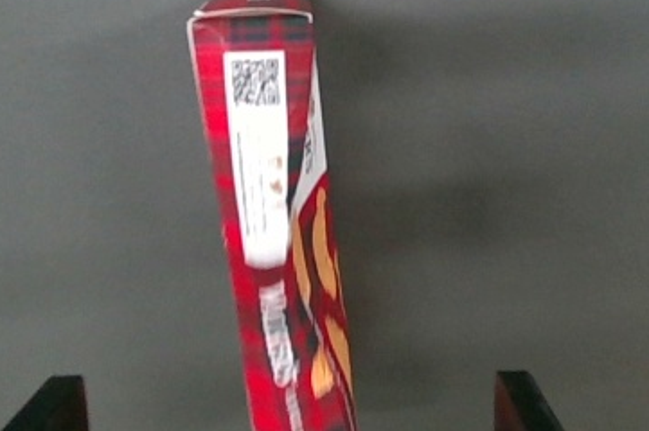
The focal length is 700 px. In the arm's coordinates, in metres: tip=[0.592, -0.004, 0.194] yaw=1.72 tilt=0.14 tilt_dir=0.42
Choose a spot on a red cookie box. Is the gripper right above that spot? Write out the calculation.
Red cookie box: pixel (281, 286)
Going straight down, the gripper lands at: (291, 235)
Offset right in the image ≈ -0.005 m
Offset up in the image ≈ -0.018 m
Image right, in the arm's axes = (cos(yaw), sin(yaw)) = (cos(1.72), sin(1.72)) = (-0.149, 0.989)
Image up, in the arm's axes = (-sin(yaw), cos(yaw)) = (-0.989, -0.149)
Move = offset right × image right + offset up × image up = -0.005 × (-0.149, 0.989) + (-0.018) × (-0.989, -0.149) = (0.019, -0.002) m
Target = tip + move = (0.592, -0.004) + (0.019, -0.002) = (0.611, -0.006) m
Length of the move = √(0.019² + (-0.002)²) = 0.019 m
Lined up (within 0.02 m)? 0.019 < 0.02, so yes
